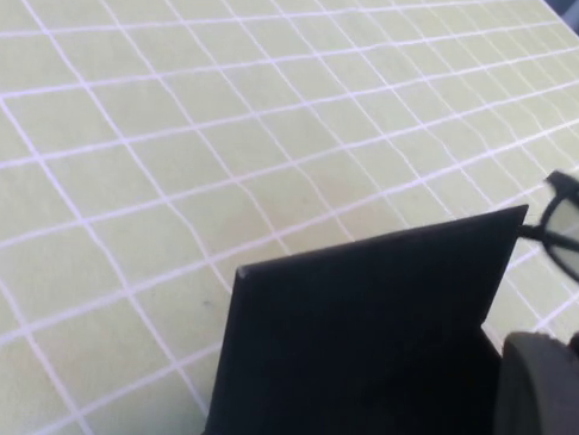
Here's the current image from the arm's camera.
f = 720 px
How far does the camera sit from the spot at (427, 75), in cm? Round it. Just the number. 60
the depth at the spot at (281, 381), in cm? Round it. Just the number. 27
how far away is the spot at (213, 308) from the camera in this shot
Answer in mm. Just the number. 335
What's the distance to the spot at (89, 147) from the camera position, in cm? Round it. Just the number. 37
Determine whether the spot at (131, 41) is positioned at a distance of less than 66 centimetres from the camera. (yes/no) yes
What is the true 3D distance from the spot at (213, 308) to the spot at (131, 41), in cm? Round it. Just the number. 20
